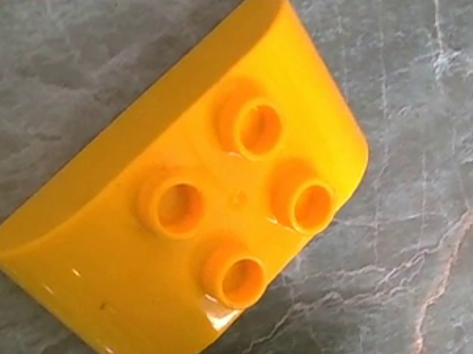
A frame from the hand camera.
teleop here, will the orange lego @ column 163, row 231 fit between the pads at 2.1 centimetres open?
no
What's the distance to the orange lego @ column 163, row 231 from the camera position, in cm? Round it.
8 centimetres
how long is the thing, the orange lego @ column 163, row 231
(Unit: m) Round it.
0.06 metres
